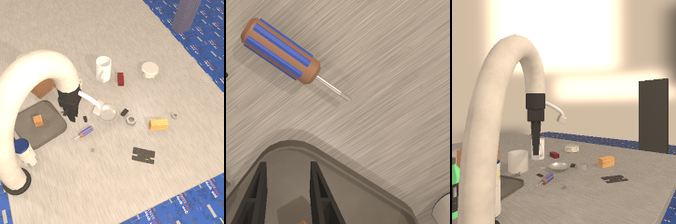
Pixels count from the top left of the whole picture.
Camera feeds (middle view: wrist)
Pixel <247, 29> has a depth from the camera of 17.3 cm.
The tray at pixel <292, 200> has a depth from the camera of 26.4 cm.
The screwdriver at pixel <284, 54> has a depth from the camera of 18.3 cm.
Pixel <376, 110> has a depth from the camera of 23.5 cm.
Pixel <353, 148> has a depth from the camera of 24.9 cm.
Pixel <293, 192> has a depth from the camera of 25.9 cm.
